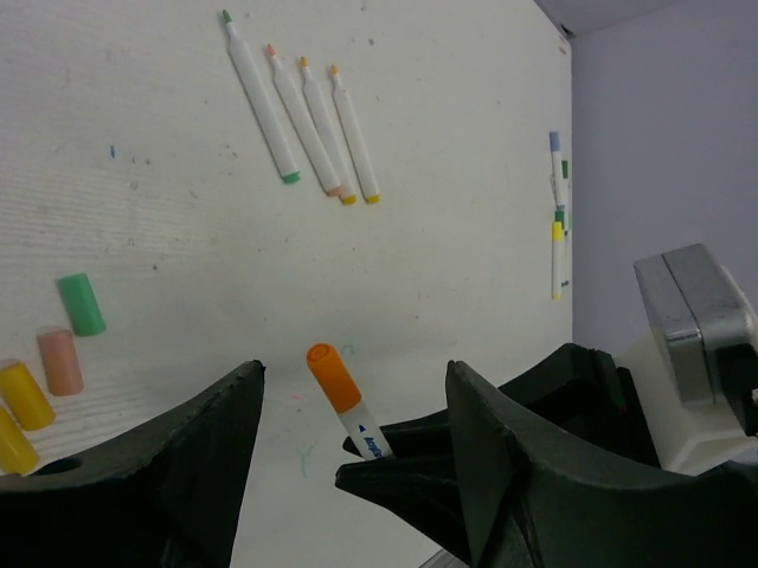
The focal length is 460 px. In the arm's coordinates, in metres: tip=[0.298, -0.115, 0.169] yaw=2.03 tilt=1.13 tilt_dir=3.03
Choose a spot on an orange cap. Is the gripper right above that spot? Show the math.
Orange cap: pixel (325, 363)
Going straight down, the gripper lands at: (149, 335)
Offset right in the picture ≈ 0.011 m
Offset up in the picture ≈ -0.004 m
Picture right, in the arm's axes = (cos(yaw), sin(yaw)) = (cos(2.03), sin(2.03)) = (-0.443, 0.896)
Picture up, in the arm's axes = (-sin(yaw), cos(yaw)) = (-0.896, -0.443)
Move = offset right × picture right + offset up × picture up = 0.011 × (-0.443, 0.896) + (-0.004) × (-0.896, -0.443) = (-0.001, 0.012) m
New position = tip + move = (0.298, -0.115) + (-0.001, 0.012) = (0.297, -0.103) m
Length of the move = √((-0.001)² + 0.012²) = 0.012 m
Lined up (within 0.02 m)? 0.012 < 0.02, so yes
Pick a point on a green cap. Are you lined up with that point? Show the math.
Green cap: pixel (77, 295)
Going straight down, the gripper lands at: (149, 335)
Offset right in the picture ≈ -0.037 m
Offset up in the picture ≈ 0.022 m
Picture right, in the arm's axes = (cos(yaw), sin(yaw)) = (cos(2.03), sin(2.03)) = (-0.443, 0.896)
Picture up, in the arm's axes = (-sin(yaw), cos(yaw)) = (-0.896, -0.443)
Move = offset right × picture right + offset up × picture up = -0.037 × (-0.443, 0.896) + 0.022 × (-0.896, -0.443) = (-0.003, -0.043) m
New position = tip + move = (0.298, -0.115) + (-0.003, -0.043) = (0.295, -0.158) m
Length of the move = √((-0.003)² + (-0.043)²) = 0.043 m
Lined up (within 0.02 m)? 0.043 ≥ 0.02, so no
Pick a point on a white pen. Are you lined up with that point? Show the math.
White pen: pixel (293, 103)
Going straight down, the gripper lands at: (149, 335)
Offset right in the picture ≈ 0.091 m
Offset up in the picture ≈ 0.157 m
Picture right, in the arm's axes = (cos(yaw), sin(yaw)) = (cos(2.03), sin(2.03)) = (-0.443, 0.896)
Picture up, in the arm's axes = (-sin(yaw), cos(yaw)) = (-0.896, -0.443)
Move = offset right × picture right + offset up × picture up = 0.091 × (-0.443, 0.896) + 0.157 × (-0.896, -0.443) = (-0.181, 0.012) m
New position = tip + move = (0.298, -0.115) + (-0.181, 0.012) = (0.117, -0.103) m
Length of the move = √((-0.181)² + 0.012²) = 0.181 m
Lined up (within 0.02 m)? 0.181 ≥ 0.02, so no
